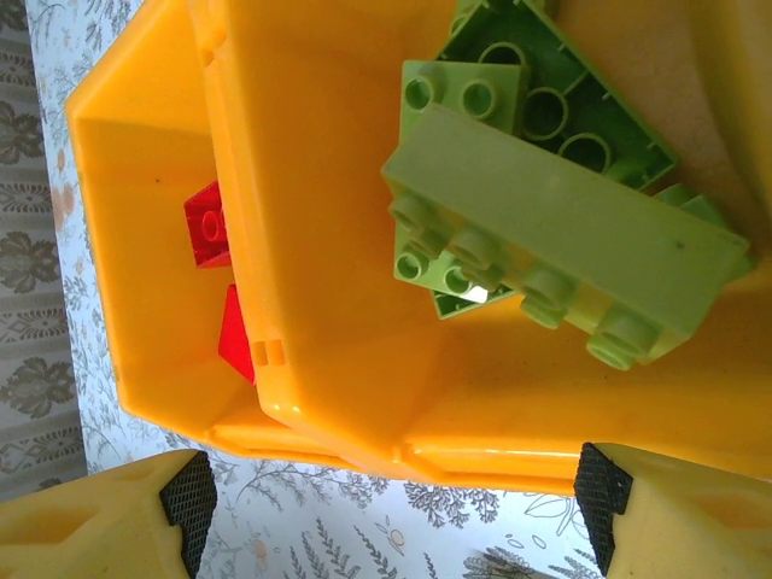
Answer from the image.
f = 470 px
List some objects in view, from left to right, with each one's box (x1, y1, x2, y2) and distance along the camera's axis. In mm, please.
yellow plastic bin: [69, 0, 772, 493]; 136 mm
red toy brick: [185, 182, 230, 268]; 209 mm
red toy brick: [218, 285, 255, 384]; 222 mm
green toy brick: [382, 105, 748, 369]; 77 mm
green toy brick: [394, 224, 474, 297]; 136 mm
green toy brick: [400, 60, 530, 139]; 113 mm
green toy brick: [432, 286, 516, 320]; 151 mm
green toy brick: [438, 0, 677, 189]; 120 mm

